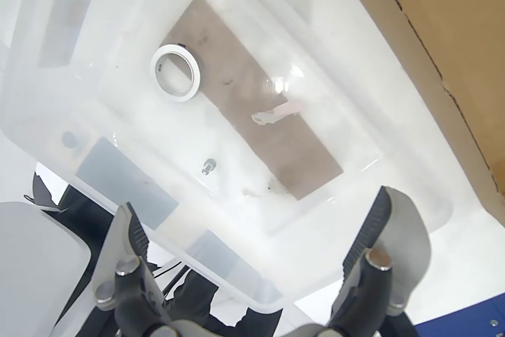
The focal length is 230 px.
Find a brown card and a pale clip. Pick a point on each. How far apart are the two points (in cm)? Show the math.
Brown card: pixel (309, 162), depth ≈ 25.3 cm
Pale clip: pixel (275, 114), depth ≈ 23.3 cm
Gap in the image plane ≈ 6.1 cm
Depth gap = 25.3 − 23.3 = 2.0 cm
Straight-line distance = √(gap in the image plane² + depth gap²) = √(6.1² + 2.0²) = 6.4 cm
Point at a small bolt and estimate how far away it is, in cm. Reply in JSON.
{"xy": [208, 166], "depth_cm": 26.1}
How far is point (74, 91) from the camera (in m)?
0.217
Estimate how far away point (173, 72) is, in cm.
22.4
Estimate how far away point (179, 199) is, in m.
0.296
